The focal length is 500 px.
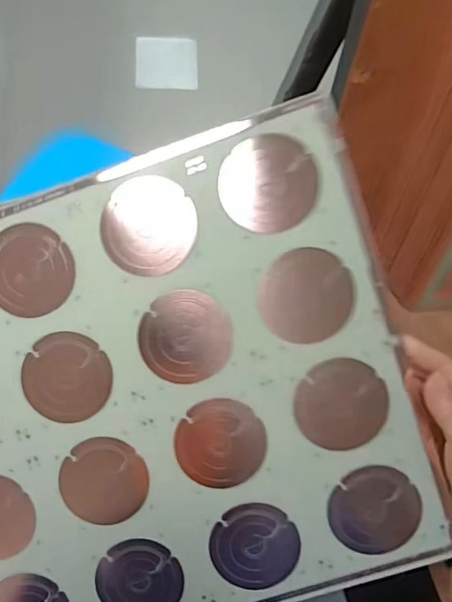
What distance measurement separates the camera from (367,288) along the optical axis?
14.59 inches

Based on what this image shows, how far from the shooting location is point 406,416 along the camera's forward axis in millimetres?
375

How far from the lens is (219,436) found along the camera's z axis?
0.35 metres

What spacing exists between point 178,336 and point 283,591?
19.9cm

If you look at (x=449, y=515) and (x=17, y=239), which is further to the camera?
(x=449, y=515)

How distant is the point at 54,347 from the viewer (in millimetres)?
337

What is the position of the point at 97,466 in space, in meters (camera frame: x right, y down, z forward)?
(-0.093, 0.121, 0.338)

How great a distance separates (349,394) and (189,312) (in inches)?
4.92

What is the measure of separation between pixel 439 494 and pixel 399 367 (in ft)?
0.31

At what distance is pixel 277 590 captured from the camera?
0.35m

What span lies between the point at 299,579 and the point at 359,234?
0.24 m

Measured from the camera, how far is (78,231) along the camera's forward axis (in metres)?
0.34

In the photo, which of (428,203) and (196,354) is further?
(428,203)

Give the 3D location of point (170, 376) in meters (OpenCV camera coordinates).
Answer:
(-0.041, 0.055, 0.350)

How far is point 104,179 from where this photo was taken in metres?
0.35

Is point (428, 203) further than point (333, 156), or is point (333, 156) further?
point (428, 203)

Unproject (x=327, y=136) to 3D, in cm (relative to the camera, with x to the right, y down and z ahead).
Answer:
(6.0, -10.3, 37.0)

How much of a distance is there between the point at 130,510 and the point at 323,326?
0.619ft

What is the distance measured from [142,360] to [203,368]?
4.3 cm

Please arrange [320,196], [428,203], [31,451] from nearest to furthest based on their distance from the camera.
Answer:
[31,451]
[320,196]
[428,203]

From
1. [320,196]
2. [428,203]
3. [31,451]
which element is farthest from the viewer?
[428,203]

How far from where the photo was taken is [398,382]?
14.73 inches

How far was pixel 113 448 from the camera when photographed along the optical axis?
1.120 feet
